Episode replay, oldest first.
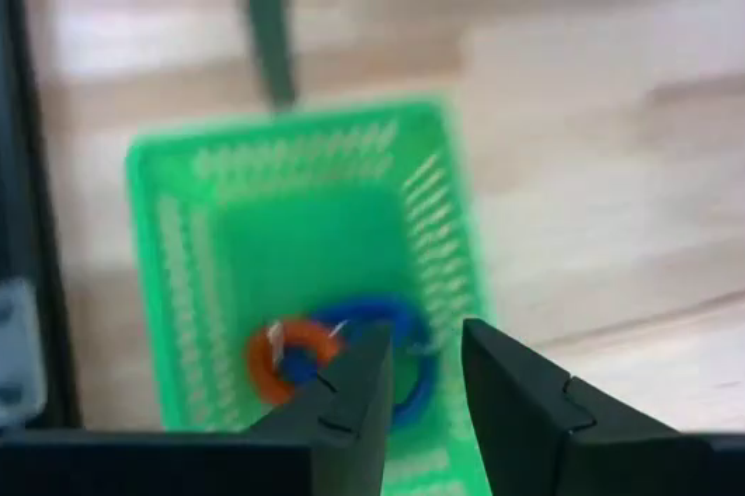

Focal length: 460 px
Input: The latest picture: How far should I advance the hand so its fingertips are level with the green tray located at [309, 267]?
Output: 10.1 cm.
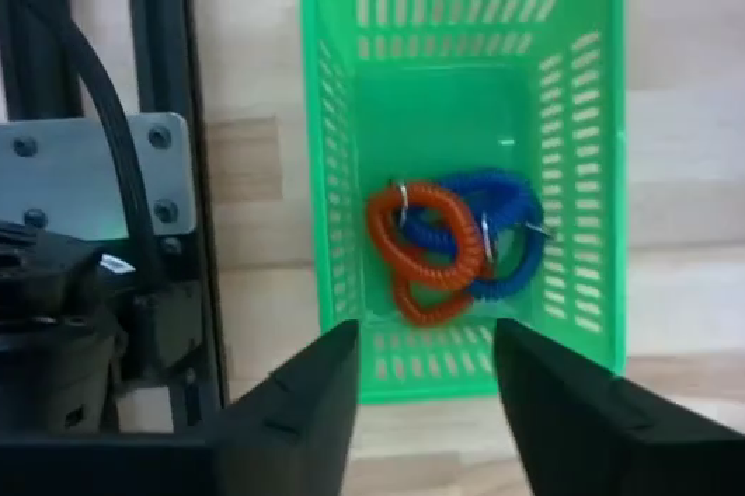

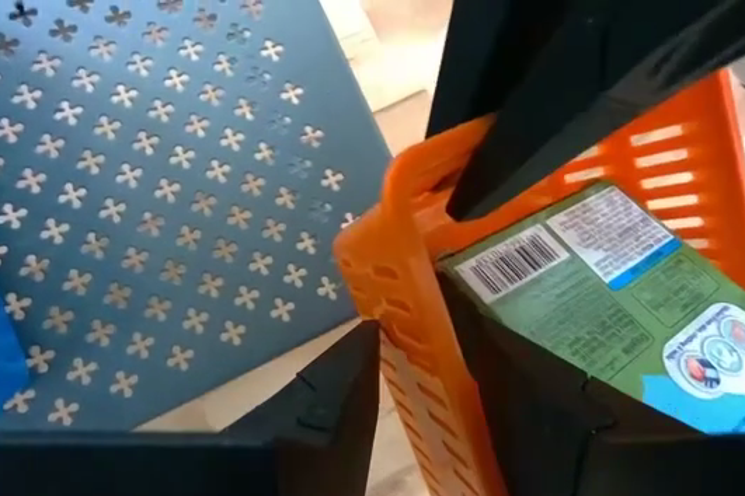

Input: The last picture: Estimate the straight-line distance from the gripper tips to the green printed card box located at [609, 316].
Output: 4.3 cm.
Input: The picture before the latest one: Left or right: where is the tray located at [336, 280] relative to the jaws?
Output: Left.
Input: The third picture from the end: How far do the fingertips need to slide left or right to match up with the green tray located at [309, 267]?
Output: 4.7 cm to the left.
